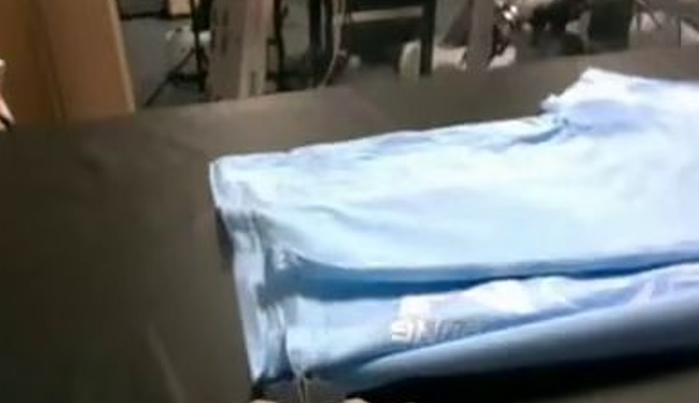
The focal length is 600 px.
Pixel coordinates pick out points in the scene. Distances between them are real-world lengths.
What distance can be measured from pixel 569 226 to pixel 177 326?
0.745ft

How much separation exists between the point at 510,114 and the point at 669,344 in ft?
1.043

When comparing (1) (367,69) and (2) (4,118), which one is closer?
(2) (4,118)

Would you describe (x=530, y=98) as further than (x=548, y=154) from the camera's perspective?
Yes

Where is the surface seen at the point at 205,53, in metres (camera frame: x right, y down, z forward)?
(-0.847, -0.856, 3.441)

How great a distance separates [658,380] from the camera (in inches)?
10.49

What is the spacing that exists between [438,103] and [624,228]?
0.271m

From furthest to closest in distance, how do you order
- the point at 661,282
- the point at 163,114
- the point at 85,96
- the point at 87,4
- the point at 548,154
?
1. the point at 85,96
2. the point at 87,4
3. the point at 163,114
4. the point at 548,154
5. the point at 661,282

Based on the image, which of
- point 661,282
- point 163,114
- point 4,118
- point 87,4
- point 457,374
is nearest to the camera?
point 457,374

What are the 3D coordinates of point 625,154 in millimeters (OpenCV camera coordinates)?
(195, -32, 454)

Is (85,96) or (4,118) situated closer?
(4,118)

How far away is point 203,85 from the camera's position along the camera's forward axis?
11.284 feet

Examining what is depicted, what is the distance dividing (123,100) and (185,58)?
8.085 feet

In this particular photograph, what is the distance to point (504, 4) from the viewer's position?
6.870 ft

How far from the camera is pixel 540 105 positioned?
1.908 feet

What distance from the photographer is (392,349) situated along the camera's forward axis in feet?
0.872

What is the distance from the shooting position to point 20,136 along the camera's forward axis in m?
0.536

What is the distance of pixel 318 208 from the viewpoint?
0.366m

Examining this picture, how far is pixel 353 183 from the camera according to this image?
0.405 meters

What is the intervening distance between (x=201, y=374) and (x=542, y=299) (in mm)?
160

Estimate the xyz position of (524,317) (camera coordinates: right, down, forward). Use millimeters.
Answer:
(76, 51, 269)

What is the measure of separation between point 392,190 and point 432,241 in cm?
7.2

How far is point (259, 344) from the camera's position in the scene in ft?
0.869
